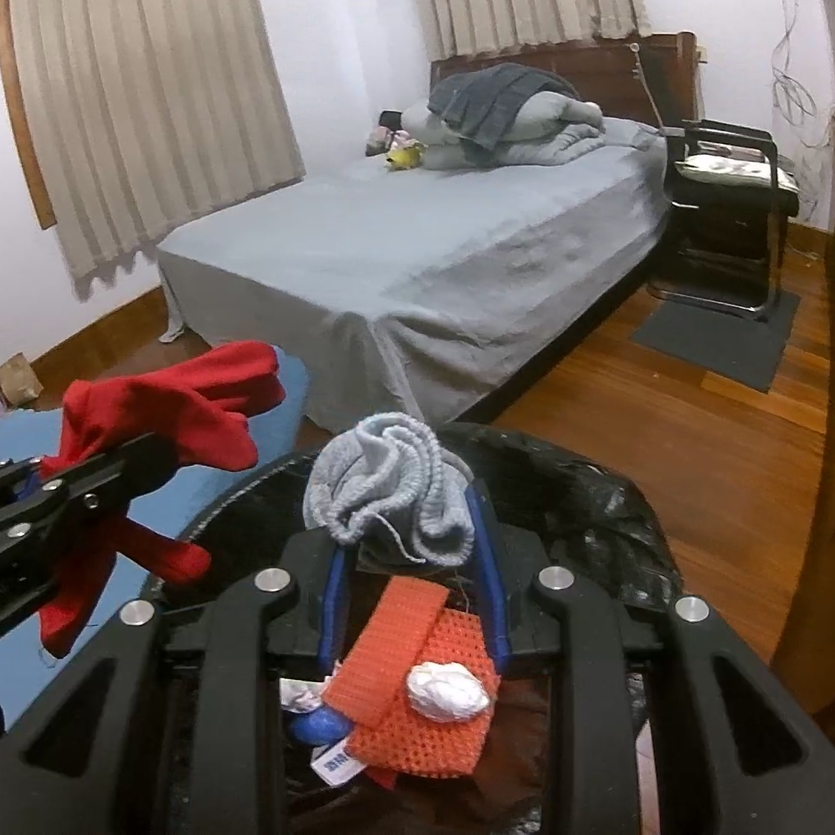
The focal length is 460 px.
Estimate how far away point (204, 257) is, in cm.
141.3
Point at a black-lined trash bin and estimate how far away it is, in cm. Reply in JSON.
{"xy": [591, 487], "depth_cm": 26.6}
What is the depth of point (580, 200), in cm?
115.8
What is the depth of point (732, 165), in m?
1.164
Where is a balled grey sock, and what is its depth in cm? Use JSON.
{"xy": [390, 494], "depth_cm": 10.0}
